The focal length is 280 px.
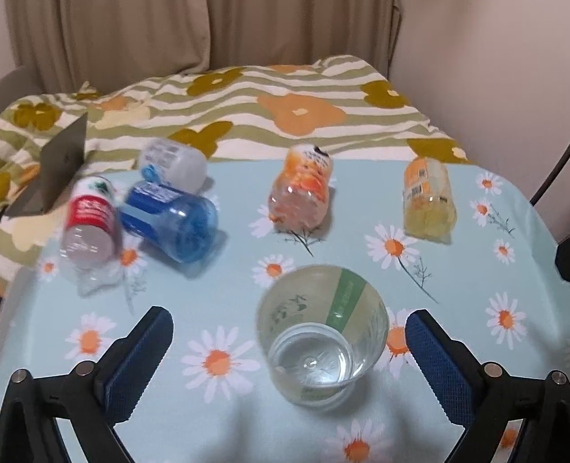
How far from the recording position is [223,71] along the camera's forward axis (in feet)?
3.676

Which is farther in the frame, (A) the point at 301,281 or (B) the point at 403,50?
(B) the point at 403,50

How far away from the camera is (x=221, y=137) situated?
70.0 cm

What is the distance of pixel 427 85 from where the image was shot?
979 mm

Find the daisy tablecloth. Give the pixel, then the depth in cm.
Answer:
[221, 428], 16.5 cm

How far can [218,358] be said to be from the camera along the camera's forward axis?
0.204 metres

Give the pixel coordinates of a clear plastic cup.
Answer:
(322, 336)

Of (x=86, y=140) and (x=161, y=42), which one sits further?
(x=161, y=42)

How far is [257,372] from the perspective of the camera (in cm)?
19.8

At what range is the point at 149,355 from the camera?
8.4 cm

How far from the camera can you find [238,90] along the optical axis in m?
0.885

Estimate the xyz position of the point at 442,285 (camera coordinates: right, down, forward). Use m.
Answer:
(0.159, 0.055, 0.245)

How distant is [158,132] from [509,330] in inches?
38.85

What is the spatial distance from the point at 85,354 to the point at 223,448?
0.154 meters

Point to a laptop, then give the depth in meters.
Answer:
(57, 167), 0.575 meters

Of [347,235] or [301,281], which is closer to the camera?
[301,281]

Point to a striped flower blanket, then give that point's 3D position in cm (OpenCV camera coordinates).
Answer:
(293,109), at (2.5, -40.4, 85.4)

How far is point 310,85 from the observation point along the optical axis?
3.312 ft

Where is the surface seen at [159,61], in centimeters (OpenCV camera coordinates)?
(-65.2, -87.6, 112.7)

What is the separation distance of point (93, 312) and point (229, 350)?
14.9 cm

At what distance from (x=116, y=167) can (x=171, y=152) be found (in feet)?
1.819
